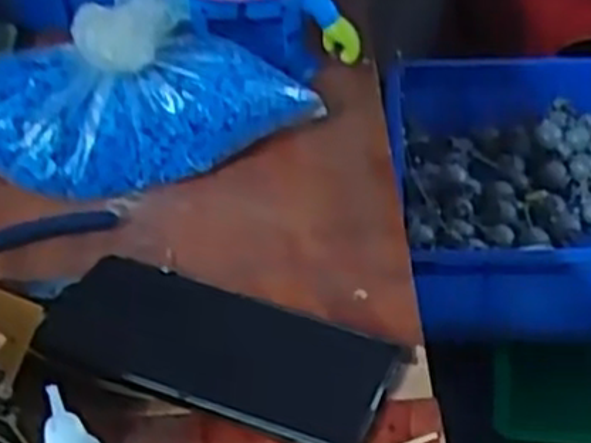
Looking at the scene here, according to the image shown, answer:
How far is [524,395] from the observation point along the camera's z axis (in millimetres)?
1045

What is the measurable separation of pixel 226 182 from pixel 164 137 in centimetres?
5.3

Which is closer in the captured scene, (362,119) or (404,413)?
(404,413)

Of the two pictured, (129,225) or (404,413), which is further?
(129,225)

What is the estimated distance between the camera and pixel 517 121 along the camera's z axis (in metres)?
1.305

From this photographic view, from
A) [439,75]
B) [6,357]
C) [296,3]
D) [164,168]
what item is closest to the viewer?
[6,357]

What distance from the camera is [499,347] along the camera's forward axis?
1011 millimetres

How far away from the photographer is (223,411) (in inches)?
18.04

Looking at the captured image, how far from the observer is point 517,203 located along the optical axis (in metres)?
1.124

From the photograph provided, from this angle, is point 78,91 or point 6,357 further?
point 78,91

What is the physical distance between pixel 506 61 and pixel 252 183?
753mm

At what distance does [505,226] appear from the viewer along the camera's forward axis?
1115 mm

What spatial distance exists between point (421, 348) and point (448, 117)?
86.0cm

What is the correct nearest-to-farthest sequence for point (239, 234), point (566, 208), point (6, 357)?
1. point (6, 357)
2. point (239, 234)
3. point (566, 208)

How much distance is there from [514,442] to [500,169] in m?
0.442

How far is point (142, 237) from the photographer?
61.0cm

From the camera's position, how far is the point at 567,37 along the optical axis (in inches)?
72.49

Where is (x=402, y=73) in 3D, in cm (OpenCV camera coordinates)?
(15.0, -20.7, 135.1)

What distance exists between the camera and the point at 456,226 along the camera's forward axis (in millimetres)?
1131

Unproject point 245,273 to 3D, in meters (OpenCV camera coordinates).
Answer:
(-0.029, 0.031, 0.568)

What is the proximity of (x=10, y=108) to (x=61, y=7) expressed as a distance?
0.878 feet

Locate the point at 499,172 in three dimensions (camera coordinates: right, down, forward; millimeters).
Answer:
(261, -63, 1221)

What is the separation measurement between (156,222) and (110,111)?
0.299 ft
